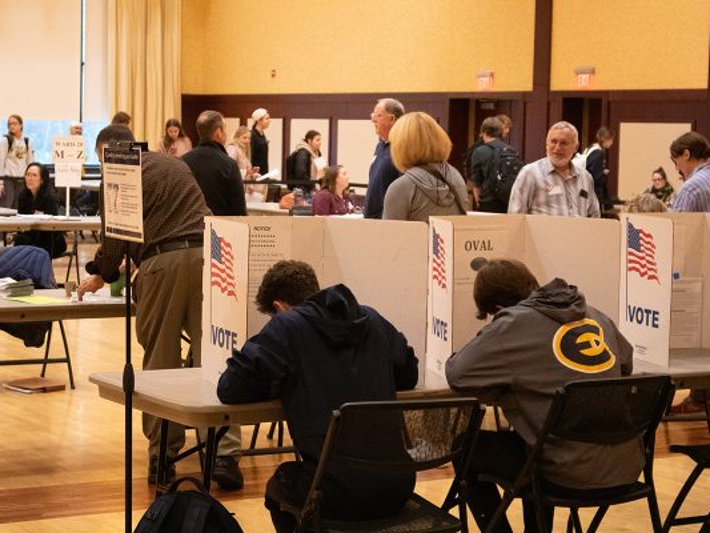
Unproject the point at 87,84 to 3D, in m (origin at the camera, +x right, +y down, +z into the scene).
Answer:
(-3.73, -2.53, 27.87)

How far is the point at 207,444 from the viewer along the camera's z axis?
600 centimetres

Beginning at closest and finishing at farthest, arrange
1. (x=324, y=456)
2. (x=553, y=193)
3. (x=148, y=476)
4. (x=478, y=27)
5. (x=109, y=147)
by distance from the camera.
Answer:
1. (x=324, y=456)
2. (x=109, y=147)
3. (x=148, y=476)
4. (x=553, y=193)
5. (x=478, y=27)

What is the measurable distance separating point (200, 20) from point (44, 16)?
292 centimetres

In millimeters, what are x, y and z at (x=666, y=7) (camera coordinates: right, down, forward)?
(3002, -2495, 19262)

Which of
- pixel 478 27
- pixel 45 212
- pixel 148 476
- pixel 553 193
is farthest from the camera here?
pixel 478 27

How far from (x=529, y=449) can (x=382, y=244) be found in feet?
3.22

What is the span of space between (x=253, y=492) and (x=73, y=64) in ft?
68.1

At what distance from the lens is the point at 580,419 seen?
5.21 m

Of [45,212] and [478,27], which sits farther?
[478,27]

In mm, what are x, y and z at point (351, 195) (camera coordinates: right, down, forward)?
(-32, -572, 16040)

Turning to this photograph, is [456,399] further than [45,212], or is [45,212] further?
[45,212]

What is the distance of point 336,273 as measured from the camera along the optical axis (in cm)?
630

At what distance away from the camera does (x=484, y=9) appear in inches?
882

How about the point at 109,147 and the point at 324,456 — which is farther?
the point at 109,147

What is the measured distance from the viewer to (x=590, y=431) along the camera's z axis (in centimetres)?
525

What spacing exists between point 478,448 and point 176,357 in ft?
6.49

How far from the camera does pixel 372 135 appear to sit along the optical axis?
24.8m

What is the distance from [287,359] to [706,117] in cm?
1428

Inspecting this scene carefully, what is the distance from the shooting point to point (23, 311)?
7.79 m

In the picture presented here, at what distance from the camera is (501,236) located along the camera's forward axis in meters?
6.55

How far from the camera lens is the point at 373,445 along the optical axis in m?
4.79

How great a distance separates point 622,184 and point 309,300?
49.9 feet
